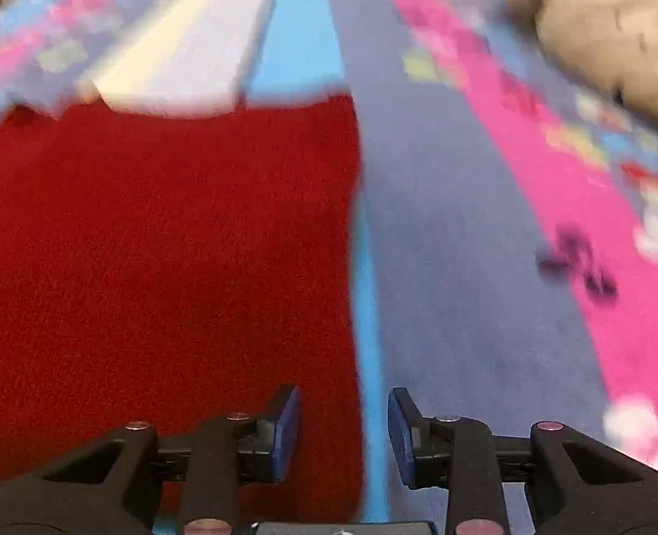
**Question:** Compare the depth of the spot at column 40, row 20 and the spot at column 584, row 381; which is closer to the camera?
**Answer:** The spot at column 584, row 381.

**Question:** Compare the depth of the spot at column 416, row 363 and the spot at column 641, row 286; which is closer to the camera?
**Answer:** The spot at column 416, row 363.

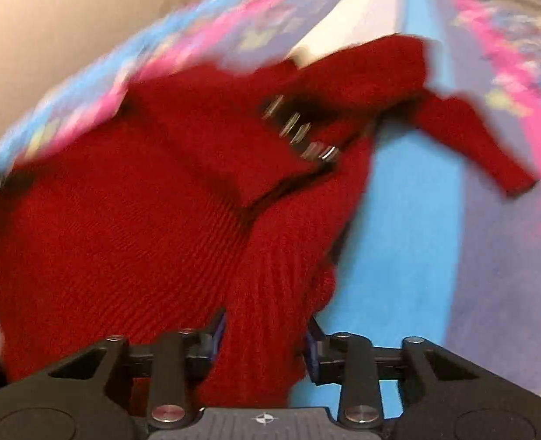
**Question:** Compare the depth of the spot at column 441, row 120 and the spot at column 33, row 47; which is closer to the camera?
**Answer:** The spot at column 441, row 120.

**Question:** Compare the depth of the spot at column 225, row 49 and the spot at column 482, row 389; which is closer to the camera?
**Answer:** The spot at column 482, row 389.

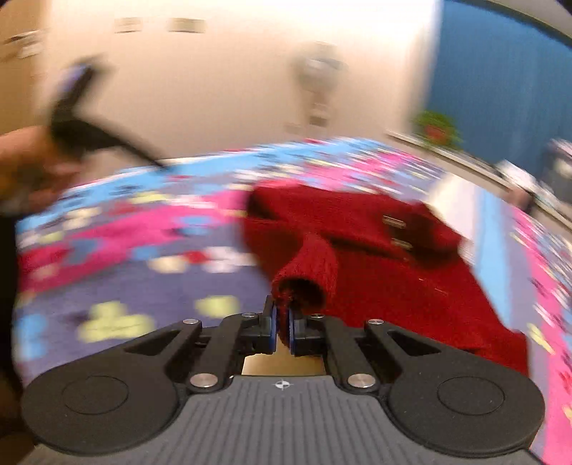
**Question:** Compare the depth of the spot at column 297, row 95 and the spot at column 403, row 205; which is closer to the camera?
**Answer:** The spot at column 403, row 205.

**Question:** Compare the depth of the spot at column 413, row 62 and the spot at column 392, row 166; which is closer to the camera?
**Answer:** The spot at column 392, row 166.

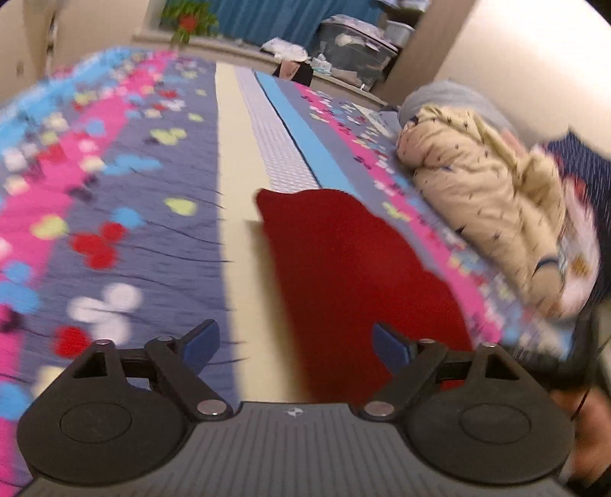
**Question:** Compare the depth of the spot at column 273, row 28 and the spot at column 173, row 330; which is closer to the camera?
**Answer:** The spot at column 173, row 330.

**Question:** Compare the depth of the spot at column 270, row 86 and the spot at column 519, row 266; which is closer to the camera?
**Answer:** The spot at column 519, row 266.

